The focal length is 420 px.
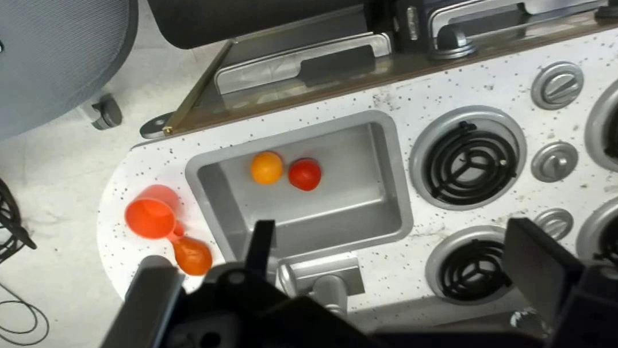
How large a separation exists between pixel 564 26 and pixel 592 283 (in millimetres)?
446

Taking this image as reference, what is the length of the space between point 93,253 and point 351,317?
38.10 inches

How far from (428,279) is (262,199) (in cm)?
24.4

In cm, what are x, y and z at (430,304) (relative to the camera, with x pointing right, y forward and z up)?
(16.8, 57.2, -18.0)

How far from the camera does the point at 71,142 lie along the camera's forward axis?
1.084 metres

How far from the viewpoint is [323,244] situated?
0.548 m

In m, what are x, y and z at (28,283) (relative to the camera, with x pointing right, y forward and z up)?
(-0.869, 1.324, -0.341)

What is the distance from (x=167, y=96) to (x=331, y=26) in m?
0.558

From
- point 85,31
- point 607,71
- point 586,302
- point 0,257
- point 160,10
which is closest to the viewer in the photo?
point 586,302

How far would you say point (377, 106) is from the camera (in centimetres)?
44.5

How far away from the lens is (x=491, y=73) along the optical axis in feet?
1.408

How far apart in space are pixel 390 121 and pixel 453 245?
7.42 inches

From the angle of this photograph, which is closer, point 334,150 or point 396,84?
point 396,84

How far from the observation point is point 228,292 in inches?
4.23

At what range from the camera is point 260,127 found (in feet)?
1.559

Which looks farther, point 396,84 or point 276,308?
point 396,84

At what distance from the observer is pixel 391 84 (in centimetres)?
44.0

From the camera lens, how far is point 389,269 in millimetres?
543

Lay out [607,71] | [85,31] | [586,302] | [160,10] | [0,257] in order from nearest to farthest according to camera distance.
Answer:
[586,302]
[160,10]
[607,71]
[85,31]
[0,257]

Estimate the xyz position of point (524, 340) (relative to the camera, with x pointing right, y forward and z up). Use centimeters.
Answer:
(4.7, 9.1, -3.7)

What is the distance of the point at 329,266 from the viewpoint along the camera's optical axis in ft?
1.805

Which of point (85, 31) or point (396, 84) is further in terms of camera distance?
point (85, 31)

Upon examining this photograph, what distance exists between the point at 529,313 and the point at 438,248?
14.7 centimetres
